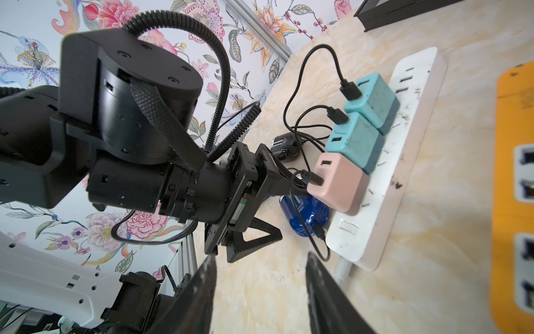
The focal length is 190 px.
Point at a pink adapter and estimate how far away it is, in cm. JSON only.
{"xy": [338, 185], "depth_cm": 16.2}
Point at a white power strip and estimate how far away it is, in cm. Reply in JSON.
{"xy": [404, 162], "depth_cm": 17.5}
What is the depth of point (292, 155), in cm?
33.3
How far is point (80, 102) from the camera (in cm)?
9.8
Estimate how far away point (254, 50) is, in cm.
72.9
